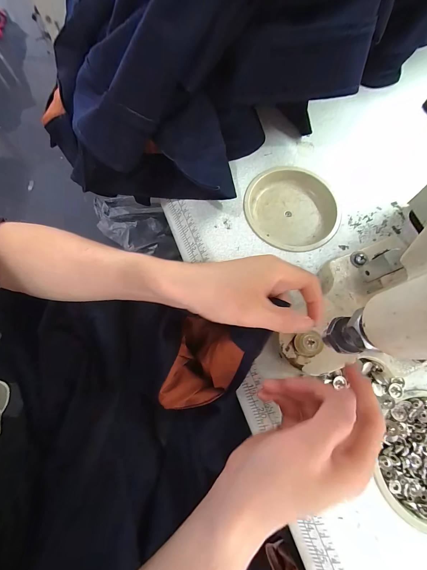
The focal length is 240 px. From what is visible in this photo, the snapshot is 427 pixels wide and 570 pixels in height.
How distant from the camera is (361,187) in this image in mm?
406

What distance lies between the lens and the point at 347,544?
20.2 cm

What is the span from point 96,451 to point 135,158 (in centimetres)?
35.6

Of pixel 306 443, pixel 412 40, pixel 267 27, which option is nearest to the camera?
pixel 306 443

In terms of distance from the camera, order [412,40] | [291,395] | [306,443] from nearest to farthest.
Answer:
[306,443] < [291,395] < [412,40]

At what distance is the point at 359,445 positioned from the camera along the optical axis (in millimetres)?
161

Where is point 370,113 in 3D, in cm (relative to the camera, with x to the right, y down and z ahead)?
(23.8, -25.8, 37.8)

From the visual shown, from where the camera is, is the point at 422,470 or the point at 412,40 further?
the point at 412,40

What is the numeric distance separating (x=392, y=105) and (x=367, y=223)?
23.3 centimetres

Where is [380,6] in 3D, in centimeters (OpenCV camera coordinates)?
(15.0, -24.8, 22.8)

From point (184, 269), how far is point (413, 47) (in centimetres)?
43.2

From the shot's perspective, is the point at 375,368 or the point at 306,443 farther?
the point at 375,368

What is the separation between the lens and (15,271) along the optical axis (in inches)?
9.33

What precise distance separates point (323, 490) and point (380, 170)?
46.7cm

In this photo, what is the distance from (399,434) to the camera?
0.228m

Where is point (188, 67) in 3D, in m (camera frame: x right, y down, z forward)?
(-0.022, -0.191, 0.221)

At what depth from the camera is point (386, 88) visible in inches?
14.93

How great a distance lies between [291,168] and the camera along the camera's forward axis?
0.327m

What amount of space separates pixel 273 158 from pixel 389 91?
0.230 m

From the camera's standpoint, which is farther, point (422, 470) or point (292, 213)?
point (292, 213)

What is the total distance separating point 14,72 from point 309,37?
2.755m

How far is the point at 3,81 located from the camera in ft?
6.201

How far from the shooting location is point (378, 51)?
0.330m
